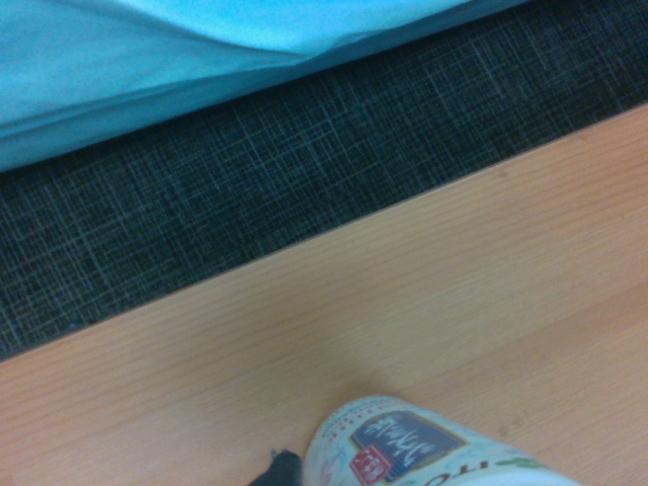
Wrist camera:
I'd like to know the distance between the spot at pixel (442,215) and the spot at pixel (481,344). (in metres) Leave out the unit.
0.057

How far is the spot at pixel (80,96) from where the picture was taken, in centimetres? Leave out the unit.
43.6

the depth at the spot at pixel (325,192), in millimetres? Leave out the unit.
788

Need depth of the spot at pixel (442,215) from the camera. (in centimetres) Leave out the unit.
26.6

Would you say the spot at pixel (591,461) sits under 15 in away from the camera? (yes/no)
yes

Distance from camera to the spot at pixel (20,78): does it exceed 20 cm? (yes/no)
yes

